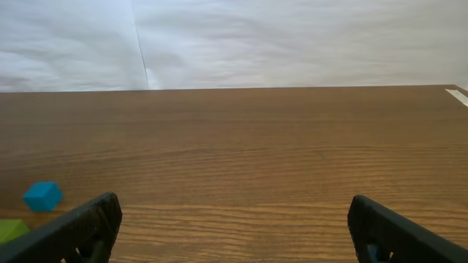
Input: Along the approach vector, what's the offset from the TCP to the blue cube at (42, 196)?
Output: around 15cm
Input: In the image, to point at the small green cube at (13, 227), up or down for the end effector?
Output: down
Input: How far ahead, along the approach direction, is the small green cube at (13, 227) from the gripper fingers?
Output: around 10cm
Input: Should the hand be moved left or right to match up with the blue cube at (42, 196)?
Output: left
